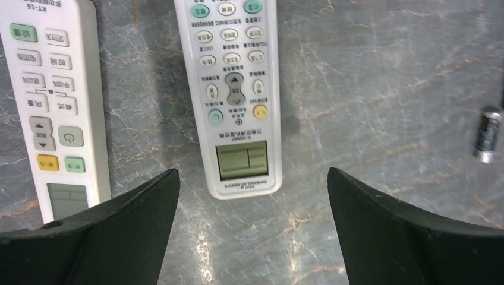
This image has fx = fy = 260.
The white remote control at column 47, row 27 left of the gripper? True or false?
True
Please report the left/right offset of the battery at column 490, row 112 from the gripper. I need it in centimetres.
Best guess: 17.6 centimetres right.
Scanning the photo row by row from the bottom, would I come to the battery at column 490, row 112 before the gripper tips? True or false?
False.
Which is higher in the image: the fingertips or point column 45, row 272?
The fingertips are higher in the image.
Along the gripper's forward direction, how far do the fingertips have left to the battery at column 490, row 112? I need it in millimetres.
The battery at column 490, row 112 is 56 millimetres ahead.
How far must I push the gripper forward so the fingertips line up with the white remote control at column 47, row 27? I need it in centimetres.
3.8 centimetres along the approach axis.
